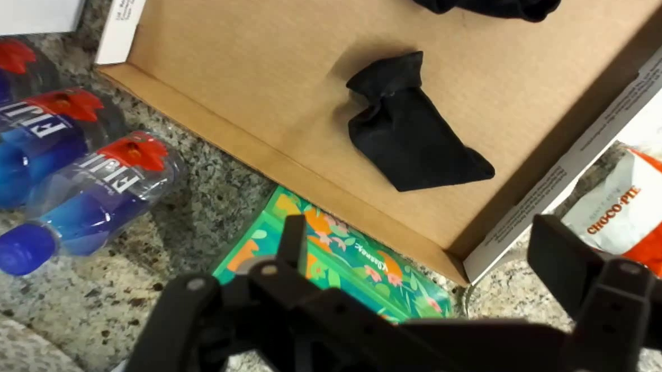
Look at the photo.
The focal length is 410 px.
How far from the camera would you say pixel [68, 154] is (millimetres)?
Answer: 337 millimetres
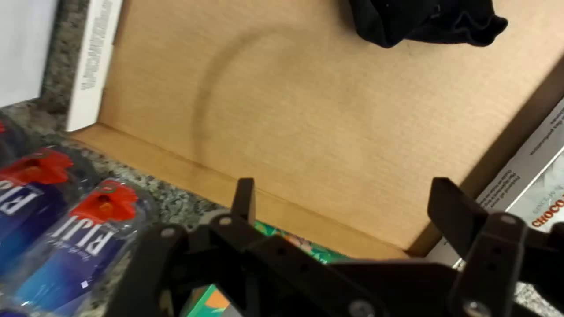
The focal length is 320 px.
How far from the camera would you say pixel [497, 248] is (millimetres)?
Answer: 92 millimetres
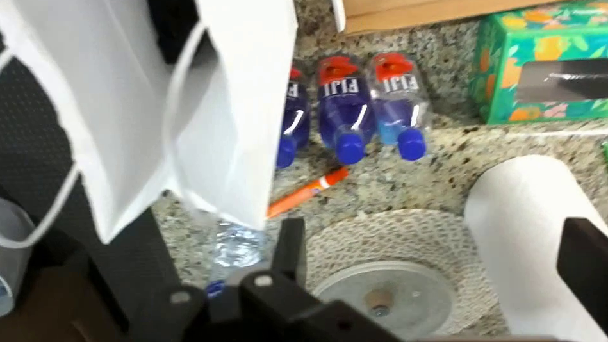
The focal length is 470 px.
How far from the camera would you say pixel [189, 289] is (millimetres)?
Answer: 112 millimetres
